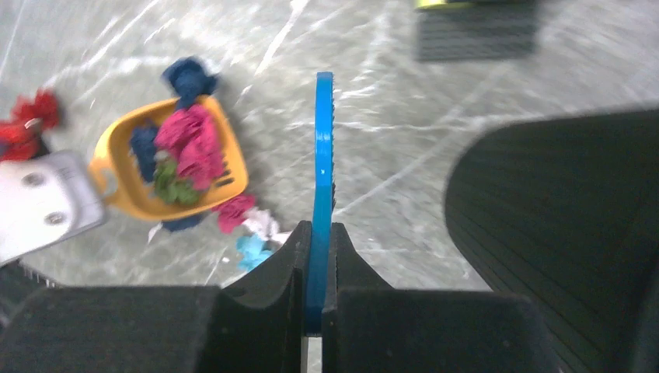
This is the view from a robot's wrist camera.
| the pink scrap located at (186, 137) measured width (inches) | 1.7 |
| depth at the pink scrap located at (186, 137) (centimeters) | 29.9 |
